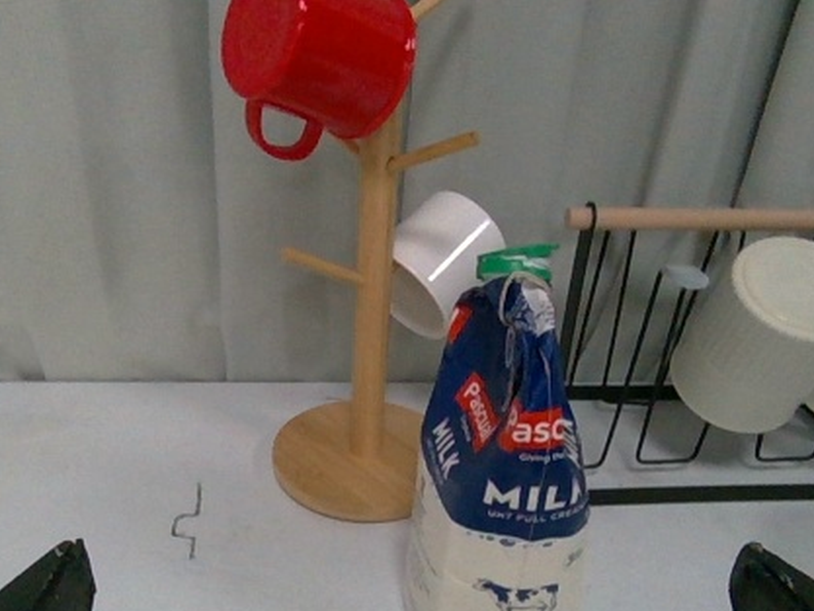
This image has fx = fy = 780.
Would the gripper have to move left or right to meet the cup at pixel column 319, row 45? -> left
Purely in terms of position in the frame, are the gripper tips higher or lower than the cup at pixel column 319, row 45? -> lower
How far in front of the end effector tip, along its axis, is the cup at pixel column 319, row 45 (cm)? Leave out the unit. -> 29.5
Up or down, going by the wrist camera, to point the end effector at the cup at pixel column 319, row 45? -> up
